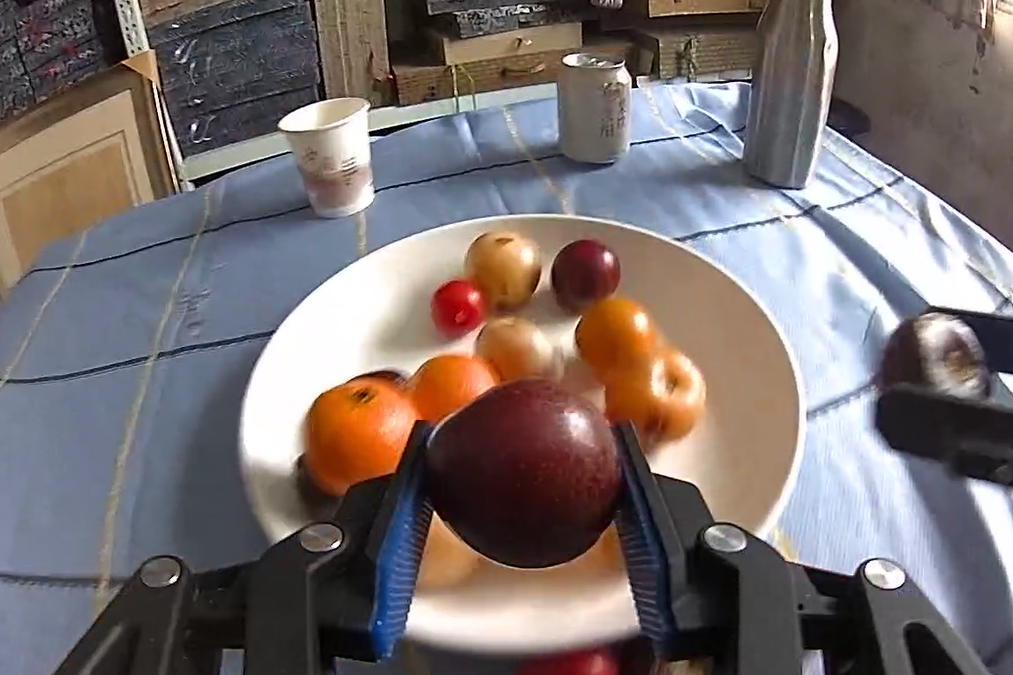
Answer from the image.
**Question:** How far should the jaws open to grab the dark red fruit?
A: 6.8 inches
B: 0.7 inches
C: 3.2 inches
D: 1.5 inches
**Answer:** D

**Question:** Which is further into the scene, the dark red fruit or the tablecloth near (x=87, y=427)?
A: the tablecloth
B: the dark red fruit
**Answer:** A

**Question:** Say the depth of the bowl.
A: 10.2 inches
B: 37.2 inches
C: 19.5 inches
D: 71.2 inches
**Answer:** A

